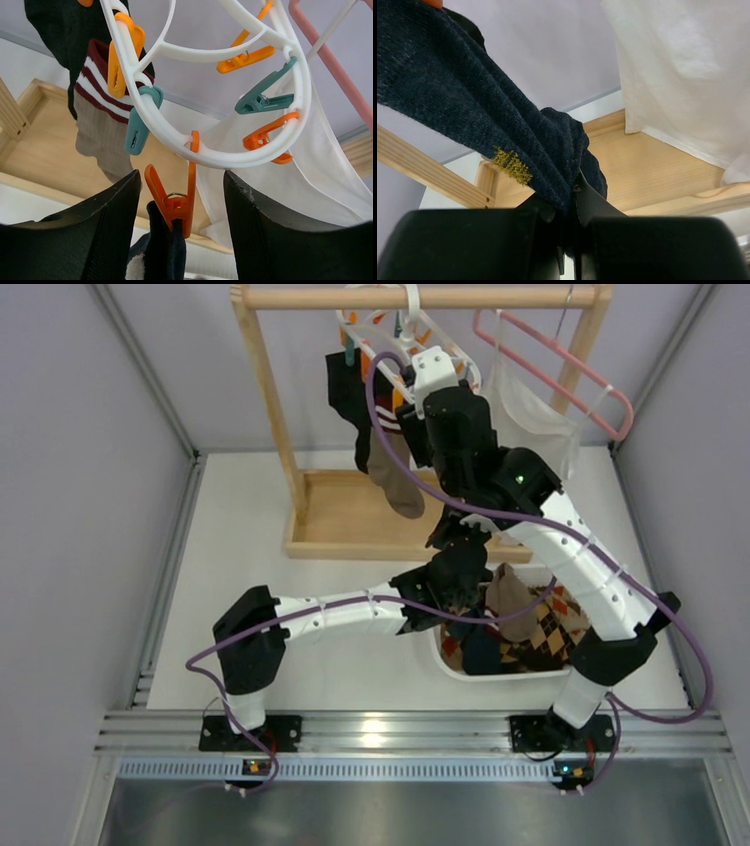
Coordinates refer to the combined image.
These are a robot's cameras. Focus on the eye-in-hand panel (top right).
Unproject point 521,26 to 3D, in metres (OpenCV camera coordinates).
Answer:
(-0.101, -0.255, 0.504)

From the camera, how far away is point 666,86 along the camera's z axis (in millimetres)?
333

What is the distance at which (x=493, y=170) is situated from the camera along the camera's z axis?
1.994 ft

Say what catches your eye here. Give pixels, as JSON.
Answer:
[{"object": "white mesh bag", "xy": [679, 70]}]

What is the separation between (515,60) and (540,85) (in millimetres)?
94

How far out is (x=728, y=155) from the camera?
35.6 cm

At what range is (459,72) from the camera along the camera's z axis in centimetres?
8.0

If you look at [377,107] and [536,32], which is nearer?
[536,32]

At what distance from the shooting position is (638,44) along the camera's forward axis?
304mm

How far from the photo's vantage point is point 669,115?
0.386m

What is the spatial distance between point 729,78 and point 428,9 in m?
0.291

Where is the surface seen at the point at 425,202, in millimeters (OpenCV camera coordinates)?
(-432, 188, 688)

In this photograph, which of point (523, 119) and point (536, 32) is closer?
point (523, 119)

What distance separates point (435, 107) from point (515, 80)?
0.562 meters

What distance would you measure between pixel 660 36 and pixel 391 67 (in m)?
0.288

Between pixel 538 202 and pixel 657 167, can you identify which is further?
pixel 657 167

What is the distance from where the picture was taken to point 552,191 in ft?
0.291

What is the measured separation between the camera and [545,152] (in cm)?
9.7
